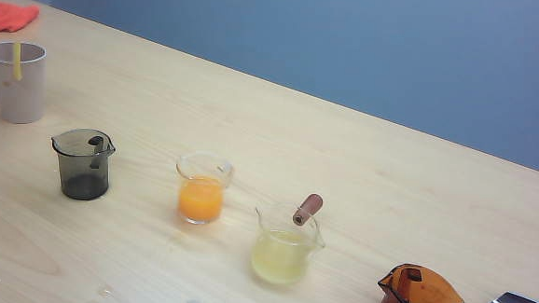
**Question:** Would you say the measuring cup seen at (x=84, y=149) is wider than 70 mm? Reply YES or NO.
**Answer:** NO

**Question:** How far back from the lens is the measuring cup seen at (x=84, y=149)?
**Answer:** 48.8 cm

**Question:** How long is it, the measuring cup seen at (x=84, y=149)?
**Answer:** 8.0 cm

